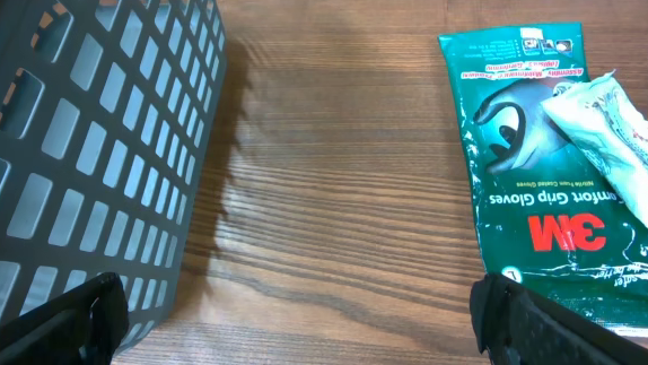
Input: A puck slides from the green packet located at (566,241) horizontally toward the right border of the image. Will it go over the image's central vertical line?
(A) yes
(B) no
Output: B
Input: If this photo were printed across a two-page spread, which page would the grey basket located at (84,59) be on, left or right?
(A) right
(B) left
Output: B
